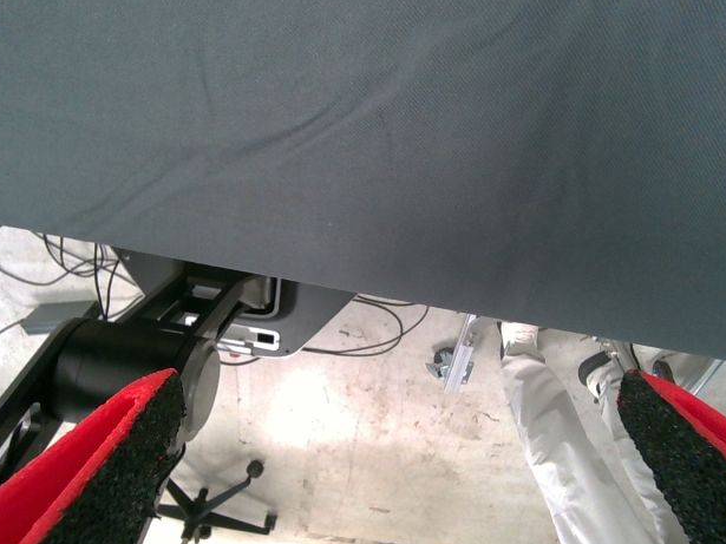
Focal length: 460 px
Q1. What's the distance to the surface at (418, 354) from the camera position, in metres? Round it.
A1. 1.43 metres.

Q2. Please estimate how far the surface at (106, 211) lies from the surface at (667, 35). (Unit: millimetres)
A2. 255 millimetres.

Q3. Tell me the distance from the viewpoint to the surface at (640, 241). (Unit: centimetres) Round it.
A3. 22 centimetres.

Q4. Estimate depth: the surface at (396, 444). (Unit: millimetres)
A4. 1684 millimetres.

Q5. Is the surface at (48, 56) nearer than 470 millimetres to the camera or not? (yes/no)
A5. Yes.

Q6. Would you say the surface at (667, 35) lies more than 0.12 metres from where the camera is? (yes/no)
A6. Yes.

